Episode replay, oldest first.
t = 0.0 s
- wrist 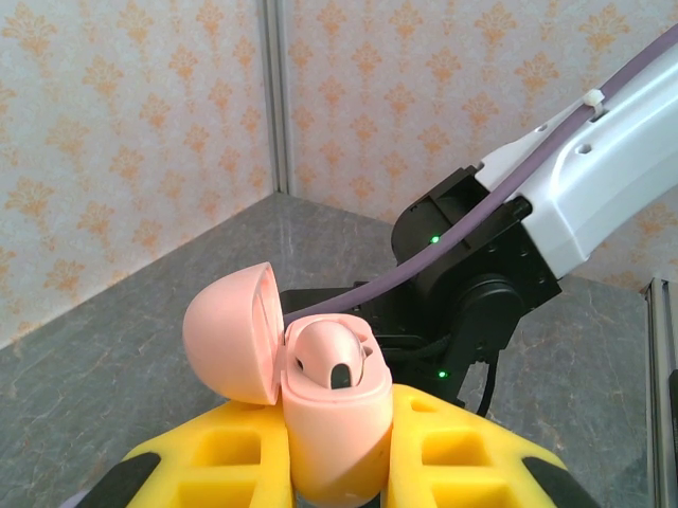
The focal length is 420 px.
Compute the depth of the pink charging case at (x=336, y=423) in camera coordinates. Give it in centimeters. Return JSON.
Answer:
{"value_cm": 6.6}
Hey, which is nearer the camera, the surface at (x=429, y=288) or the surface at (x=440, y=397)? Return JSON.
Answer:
{"value": "surface at (x=429, y=288)"}
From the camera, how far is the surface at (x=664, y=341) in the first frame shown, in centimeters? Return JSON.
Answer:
{"value_cm": 53.7}
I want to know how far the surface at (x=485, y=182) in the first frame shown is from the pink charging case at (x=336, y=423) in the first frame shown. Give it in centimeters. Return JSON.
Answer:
{"value_cm": 18.3}
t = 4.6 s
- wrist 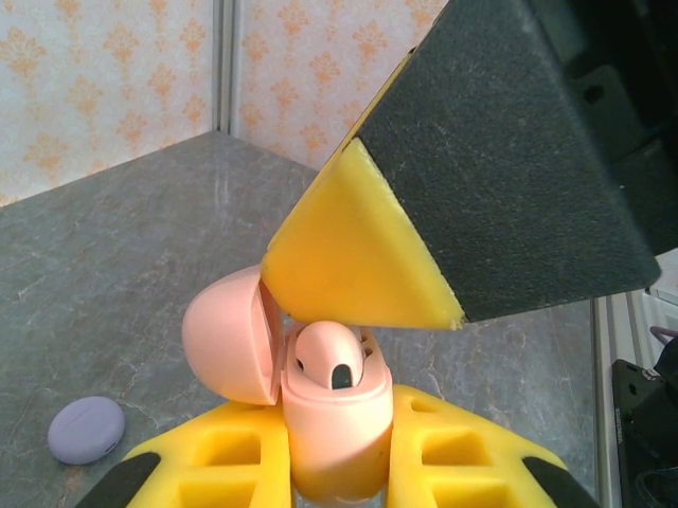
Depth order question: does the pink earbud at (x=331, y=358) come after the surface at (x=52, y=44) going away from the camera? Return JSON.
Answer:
{"value": false}
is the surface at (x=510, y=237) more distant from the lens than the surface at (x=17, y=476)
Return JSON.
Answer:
{"value": false}
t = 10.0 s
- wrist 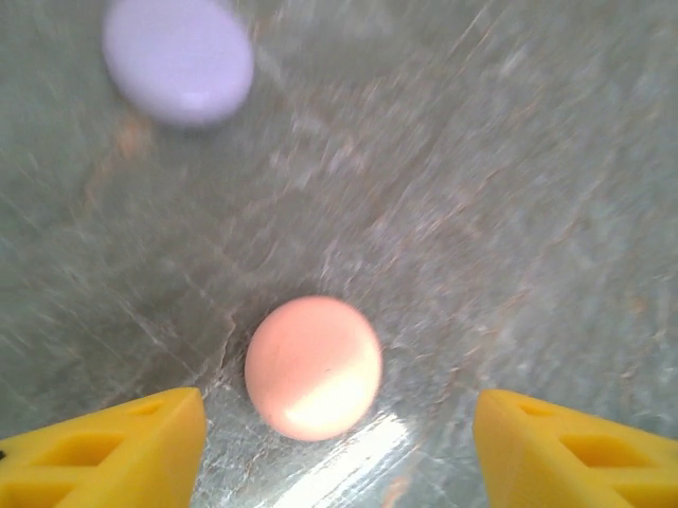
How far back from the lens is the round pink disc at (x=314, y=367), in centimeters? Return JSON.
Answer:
{"value_cm": 14.1}
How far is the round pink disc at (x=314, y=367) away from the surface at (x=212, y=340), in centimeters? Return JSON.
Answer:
{"value_cm": 3.7}
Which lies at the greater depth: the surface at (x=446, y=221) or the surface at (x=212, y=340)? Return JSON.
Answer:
{"value": "surface at (x=446, y=221)"}
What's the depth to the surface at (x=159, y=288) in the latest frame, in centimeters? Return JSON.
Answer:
{"value_cm": 14.1}
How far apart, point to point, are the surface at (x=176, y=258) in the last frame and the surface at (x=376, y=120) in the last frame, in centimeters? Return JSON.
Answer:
{"value_cm": 10.7}
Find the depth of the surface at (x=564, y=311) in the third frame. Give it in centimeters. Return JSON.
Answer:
{"value_cm": 22.3}
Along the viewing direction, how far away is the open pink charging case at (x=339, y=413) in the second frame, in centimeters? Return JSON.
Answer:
{"value_cm": 6.7}
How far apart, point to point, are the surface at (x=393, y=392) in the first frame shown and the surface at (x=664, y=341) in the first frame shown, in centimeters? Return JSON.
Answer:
{"value_cm": 62.5}
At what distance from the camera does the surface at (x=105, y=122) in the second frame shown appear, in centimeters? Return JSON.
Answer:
{"value_cm": 62.1}
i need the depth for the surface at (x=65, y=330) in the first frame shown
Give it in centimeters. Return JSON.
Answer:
{"value_cm": 55.7}
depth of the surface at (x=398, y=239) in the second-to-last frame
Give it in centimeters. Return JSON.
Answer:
{"value_cm": 6.6}
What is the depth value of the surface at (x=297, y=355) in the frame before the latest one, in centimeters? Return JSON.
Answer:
{"value_cm": 7.6}
